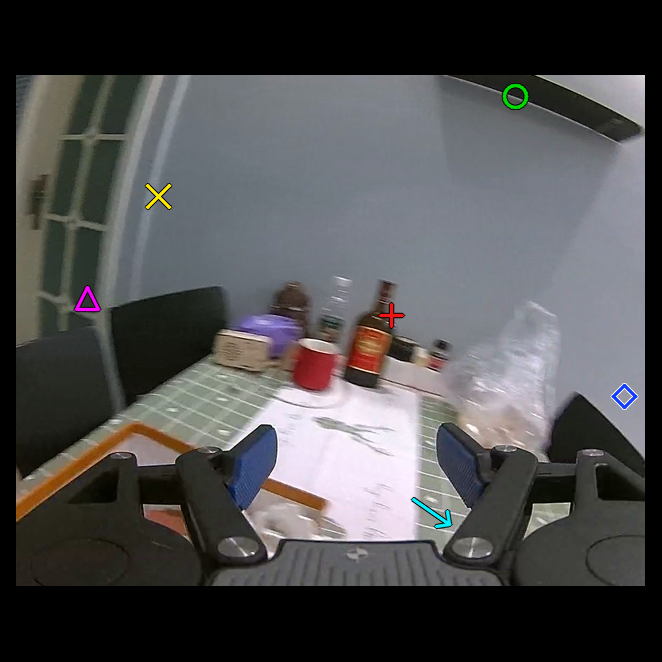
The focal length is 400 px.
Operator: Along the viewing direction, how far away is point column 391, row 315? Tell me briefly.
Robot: That's 105.7 centimeters.
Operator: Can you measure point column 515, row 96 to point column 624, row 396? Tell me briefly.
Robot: ~96.1 centimeters
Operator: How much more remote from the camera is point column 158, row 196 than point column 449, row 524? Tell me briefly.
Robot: Just about 59.9 centimeters.
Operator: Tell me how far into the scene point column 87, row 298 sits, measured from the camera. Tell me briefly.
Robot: It's about 136.5 centimeters away.
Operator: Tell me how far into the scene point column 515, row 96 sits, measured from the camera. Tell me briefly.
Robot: Depth: 86.3 centimeters.
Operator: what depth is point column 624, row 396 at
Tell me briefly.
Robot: Looks like 98.2 centimeters.
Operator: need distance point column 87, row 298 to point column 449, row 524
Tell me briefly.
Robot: Somewhere around 148.3 centimeters.
